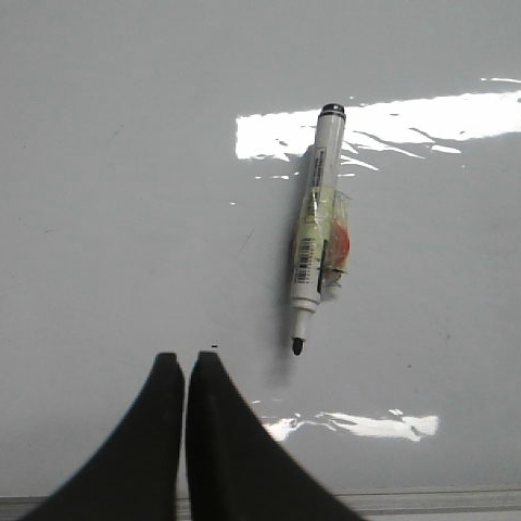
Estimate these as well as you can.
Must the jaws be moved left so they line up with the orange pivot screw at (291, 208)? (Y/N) Not visible.
how far to the marker from the fingertips
Use inches. About 6.7 in.
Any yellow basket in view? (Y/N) N.
